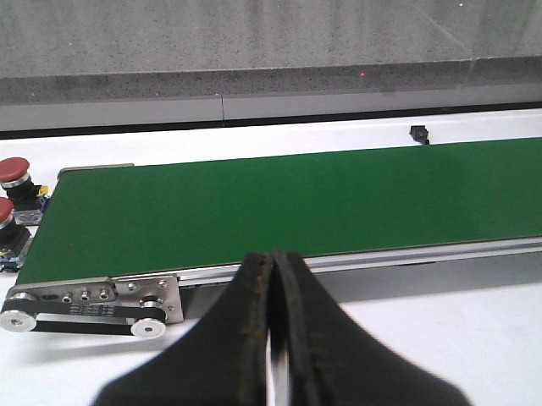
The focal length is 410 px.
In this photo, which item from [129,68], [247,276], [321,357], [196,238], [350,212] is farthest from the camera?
[129,68]

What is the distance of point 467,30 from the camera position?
2.310 feet

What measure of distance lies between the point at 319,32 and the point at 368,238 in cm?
43.9

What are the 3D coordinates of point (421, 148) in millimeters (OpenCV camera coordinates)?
(173, -41, 482)

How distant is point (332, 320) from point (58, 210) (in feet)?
1.26

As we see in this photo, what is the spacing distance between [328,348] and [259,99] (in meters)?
0.58

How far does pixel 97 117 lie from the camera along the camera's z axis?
2.028 feet

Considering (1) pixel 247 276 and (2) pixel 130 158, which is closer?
(1) pixel 247 276

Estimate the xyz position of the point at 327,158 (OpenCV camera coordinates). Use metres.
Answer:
(0.063, -0.029, 0.466)

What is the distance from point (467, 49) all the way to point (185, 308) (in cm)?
55.6

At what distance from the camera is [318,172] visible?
0.45 m

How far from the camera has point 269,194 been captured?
16.54 inches

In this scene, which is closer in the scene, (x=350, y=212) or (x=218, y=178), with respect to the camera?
(x=350, y=212)

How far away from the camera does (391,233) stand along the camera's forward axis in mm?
379

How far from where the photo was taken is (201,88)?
1.961ft

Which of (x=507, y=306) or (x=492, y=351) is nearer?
(x=492, y=351)

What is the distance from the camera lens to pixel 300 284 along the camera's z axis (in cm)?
9.6

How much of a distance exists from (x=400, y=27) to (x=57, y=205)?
0.60 metres

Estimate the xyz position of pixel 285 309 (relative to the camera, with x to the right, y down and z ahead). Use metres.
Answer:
(0.003, 0.028, 0.091)

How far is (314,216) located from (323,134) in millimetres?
262

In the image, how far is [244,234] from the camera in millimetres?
377

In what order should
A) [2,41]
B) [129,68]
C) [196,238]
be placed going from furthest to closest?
[2,41] > [129,68] > [196,238]

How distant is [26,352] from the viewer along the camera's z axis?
0.36 metres
